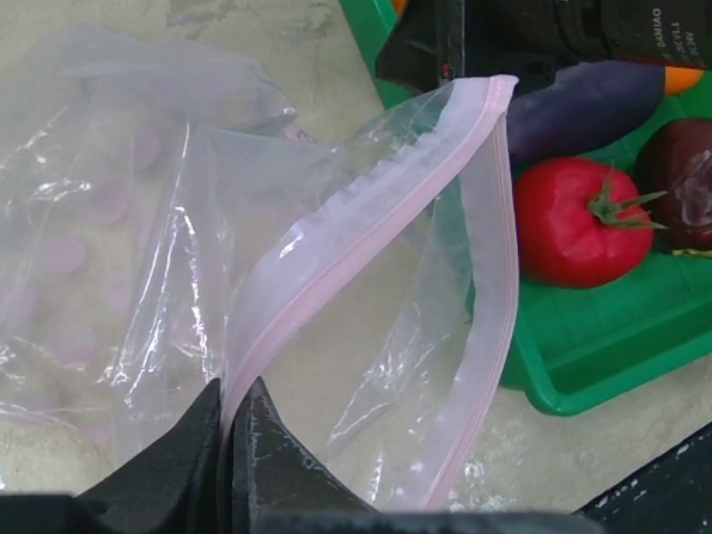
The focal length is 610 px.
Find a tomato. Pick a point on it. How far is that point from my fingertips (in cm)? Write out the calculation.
Where the fingertips would meet: pixel (236, 384), depth ≈ 14.8 cm
Tomato: pixel (586, 228), depth ≈ 34.0 cm
Forward = object depth − fingertip depth = 34.0 − 14.8 = 19.2 cm
Right of the fingertips ≈ 18.7 cm
Down from the fingertips ≈ -5.6 cm
Straight-line distance = √(forward² + right² + down²) = √(19.2² + 18.7² + (-5.6)²) = 27.4 cm
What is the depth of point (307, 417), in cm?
35.5
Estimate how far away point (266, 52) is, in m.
0.395
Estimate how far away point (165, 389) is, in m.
0.343
